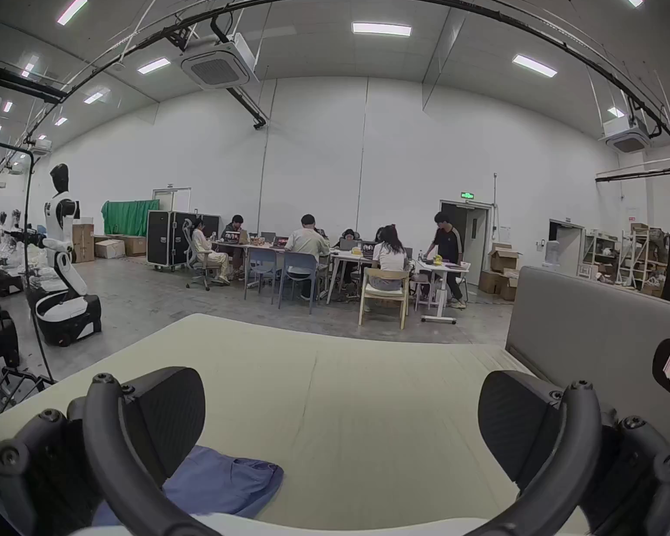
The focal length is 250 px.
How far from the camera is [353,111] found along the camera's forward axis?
546.3cm

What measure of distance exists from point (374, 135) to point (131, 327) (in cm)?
614.3

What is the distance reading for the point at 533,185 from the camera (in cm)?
520.7

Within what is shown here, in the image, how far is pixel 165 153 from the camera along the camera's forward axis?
19.936ft

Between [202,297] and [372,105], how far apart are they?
19.122ft

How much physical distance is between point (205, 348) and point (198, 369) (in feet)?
0.636

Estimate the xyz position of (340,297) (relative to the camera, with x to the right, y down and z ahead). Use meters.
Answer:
(0.085, 0.492, 4.081)

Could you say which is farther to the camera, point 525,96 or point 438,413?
point 525,96

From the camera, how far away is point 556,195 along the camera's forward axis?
5.146m

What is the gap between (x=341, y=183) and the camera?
5.754 m

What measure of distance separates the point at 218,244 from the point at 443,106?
6.405 metres

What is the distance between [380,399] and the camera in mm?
835

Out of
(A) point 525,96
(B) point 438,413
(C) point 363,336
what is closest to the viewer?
(B) point 438,413

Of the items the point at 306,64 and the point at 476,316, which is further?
the point at 306,64

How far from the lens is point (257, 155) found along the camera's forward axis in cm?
585.4

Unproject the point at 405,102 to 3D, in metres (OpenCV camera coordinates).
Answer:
(1.825, -4.307, 5.283)

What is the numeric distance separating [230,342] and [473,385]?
117.3 cm

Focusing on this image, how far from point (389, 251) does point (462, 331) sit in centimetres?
140.4

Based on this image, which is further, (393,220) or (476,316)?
(393,220)

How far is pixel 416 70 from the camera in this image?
15.295 feet

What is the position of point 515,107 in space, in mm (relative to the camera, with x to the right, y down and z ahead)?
(5284, -4639, 4886)

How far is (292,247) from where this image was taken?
3.165m

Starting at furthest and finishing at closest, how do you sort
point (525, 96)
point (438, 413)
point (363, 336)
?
point (525, 96)
point (363, 336)
point (438, 413)
